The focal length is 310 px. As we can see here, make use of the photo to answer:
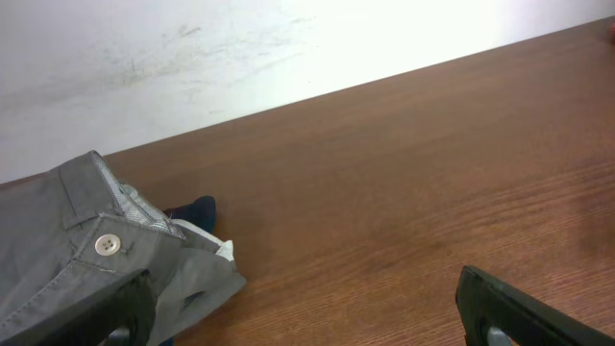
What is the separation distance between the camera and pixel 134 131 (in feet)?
1.902

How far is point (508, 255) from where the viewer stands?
27.1 centimetres

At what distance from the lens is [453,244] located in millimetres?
291

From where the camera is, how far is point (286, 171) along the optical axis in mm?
435

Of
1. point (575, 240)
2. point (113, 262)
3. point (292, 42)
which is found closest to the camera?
point (113, 262)

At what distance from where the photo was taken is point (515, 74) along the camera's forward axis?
55.0cm

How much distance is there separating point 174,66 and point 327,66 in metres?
0.277

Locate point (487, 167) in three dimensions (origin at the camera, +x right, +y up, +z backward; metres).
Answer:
(0.212, 0.007, -0.367)

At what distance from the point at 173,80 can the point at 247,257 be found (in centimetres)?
38.1

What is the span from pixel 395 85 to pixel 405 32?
0.348 ft

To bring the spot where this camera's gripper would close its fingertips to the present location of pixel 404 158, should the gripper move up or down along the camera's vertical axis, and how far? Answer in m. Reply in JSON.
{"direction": "up", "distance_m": 0.054}

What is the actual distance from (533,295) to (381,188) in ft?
0.575

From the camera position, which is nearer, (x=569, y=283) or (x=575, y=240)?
(x=569, y=283)

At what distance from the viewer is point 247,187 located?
41.9cm

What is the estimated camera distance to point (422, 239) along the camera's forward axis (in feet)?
0.987

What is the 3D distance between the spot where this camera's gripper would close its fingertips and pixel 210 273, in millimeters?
177

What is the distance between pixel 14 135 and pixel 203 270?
0.533 metres

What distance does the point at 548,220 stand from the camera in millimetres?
292

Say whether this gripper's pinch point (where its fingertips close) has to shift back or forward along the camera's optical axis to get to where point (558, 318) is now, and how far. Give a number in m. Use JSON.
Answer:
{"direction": "back", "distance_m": 0.032}

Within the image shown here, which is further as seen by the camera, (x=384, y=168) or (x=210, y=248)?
(x=384, y=168)

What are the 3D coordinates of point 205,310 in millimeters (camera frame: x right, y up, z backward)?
(-83, -109, -248)

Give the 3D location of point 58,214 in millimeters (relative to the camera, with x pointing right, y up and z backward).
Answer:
(-229, -37, -282)

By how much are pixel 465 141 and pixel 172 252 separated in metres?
0.374

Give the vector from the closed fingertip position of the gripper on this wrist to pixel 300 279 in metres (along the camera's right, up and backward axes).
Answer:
(-0.007, -0.064, -0.195)

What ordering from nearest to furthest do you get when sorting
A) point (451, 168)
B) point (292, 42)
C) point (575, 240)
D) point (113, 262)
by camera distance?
1. point (113, 262)
2. point (575, 240)
3. point (451, 168)
4. point (292, 42)

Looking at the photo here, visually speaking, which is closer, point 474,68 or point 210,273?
point 210,273

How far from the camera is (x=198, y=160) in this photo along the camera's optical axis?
50.5cm
